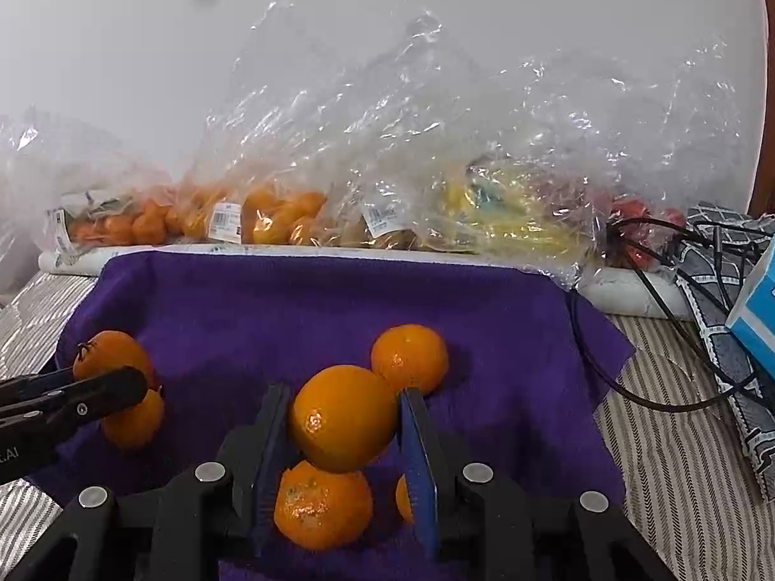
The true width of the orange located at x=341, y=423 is 1.2 inches.
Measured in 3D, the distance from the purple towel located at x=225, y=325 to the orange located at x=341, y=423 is 7.7 inches.
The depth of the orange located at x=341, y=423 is 4.0 inches.
